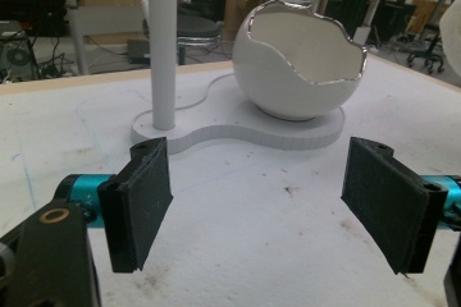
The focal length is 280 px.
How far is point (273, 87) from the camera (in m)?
0.261
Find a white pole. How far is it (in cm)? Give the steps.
Location: (161, 15)
Endpoints: (151, 65), (176, 65)
Apparent size = 176 − 151 = 25 px
Actual size ≈ 1.9 cm
Depth = focal length × actual size ÷ apparent size = 280 × 1.9 ÷ 25 = 21.3 cm
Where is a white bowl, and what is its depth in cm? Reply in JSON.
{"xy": [300, 60], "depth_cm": 33.9}
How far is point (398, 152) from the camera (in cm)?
31.1
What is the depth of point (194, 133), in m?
0.263
